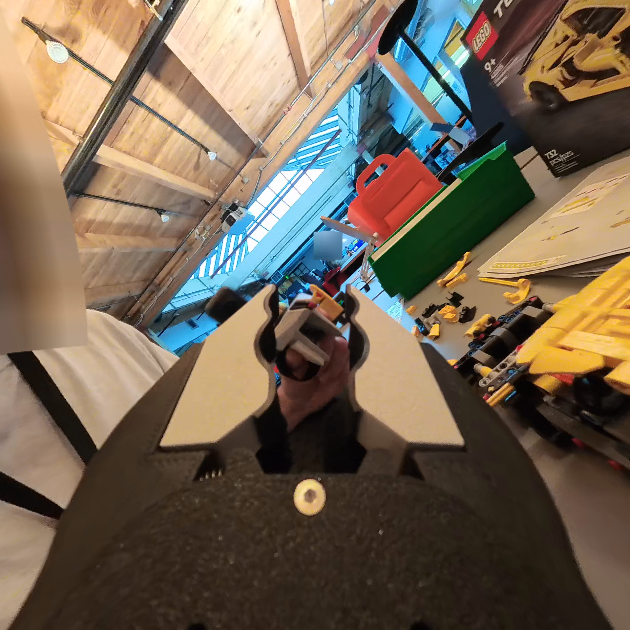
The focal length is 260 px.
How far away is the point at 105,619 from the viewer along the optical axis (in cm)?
3.7

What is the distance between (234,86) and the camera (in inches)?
140.73

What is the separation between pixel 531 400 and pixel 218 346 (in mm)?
181

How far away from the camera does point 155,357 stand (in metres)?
0.395

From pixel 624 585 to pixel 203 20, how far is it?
4.163 meters

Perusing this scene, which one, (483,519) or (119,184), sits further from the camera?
(119,184)

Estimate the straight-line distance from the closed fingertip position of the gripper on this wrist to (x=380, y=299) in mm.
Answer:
573

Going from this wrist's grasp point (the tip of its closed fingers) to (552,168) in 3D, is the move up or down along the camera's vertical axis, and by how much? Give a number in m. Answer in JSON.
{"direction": "up", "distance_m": 0.214}

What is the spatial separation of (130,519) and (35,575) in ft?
0.795

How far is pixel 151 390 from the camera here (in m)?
0.076

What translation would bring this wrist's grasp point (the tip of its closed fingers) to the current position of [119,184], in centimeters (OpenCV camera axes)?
(-249.7, -165.9, 323.2)

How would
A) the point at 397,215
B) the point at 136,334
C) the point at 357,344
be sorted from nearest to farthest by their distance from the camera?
the point at 357,344 → the point at 136,334 → the point at 397,215

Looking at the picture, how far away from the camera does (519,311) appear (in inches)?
8.20

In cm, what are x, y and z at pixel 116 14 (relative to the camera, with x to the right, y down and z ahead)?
(-157.9, -239.8, 210.8)

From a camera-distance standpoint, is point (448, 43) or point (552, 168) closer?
point (552, 168)

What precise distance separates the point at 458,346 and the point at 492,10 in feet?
1.437

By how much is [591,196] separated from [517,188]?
152 millimetres

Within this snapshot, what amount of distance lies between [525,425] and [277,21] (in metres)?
4.894

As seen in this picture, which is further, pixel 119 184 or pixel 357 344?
pixel 119 184

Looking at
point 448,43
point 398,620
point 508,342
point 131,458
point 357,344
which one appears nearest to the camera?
point 398,620

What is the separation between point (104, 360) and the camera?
0.314m

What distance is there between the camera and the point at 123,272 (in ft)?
15.730

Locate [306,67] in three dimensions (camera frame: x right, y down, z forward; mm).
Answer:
(-118, -3639, 3879)

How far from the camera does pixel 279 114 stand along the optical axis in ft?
15.638

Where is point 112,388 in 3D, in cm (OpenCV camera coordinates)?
(-22.7, 8.2, 29.6)

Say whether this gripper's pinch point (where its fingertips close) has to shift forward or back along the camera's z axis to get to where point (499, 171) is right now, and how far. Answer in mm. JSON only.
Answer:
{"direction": "forward", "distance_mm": 275}

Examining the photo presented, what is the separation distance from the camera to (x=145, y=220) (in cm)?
429.4
